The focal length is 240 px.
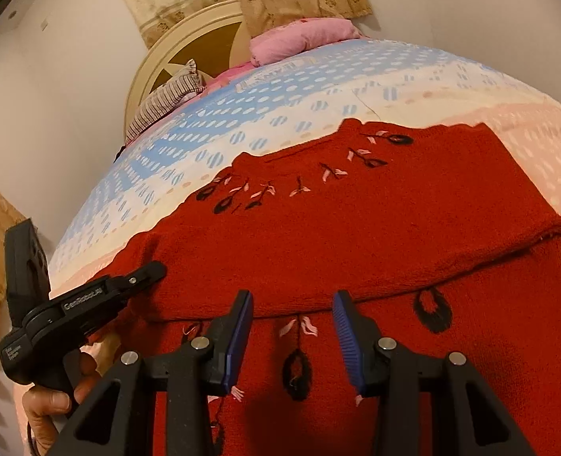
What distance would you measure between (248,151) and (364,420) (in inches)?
13.38

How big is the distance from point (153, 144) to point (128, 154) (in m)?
0.38

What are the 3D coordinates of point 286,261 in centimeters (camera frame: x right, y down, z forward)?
(0.4, 2.4, 17.5)

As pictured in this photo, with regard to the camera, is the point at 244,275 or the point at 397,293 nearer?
the point at 397,293

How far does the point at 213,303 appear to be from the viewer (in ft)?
0.55

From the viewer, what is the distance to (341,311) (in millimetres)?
96

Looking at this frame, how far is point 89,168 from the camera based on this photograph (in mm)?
1637

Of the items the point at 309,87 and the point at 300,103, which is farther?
the point at 309,87

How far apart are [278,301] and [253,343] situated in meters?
0.03

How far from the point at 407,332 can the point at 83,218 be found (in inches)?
36.68

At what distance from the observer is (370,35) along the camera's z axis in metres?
1.23

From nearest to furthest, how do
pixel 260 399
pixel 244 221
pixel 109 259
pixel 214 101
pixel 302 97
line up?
pixel 260 399 → pixel 244 221 → pixel 109 259 → pixel 302 97 → pixel 214 101

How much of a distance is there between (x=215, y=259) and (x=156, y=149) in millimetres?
641

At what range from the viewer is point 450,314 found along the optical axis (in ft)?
0.33

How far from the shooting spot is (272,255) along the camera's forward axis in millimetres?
185

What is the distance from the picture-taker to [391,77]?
350mm

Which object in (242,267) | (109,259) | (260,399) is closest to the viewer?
(260,399)

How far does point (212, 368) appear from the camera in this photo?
6.2 centimetres

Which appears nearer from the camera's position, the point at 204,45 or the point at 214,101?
the point at 214,101

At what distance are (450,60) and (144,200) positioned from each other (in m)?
0.72

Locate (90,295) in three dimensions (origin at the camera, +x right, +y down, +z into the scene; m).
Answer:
(-0.130, 0.045, 0.124)

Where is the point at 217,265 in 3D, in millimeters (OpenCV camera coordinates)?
(-52, 31, 196)

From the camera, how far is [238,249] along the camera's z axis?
0.20 meters
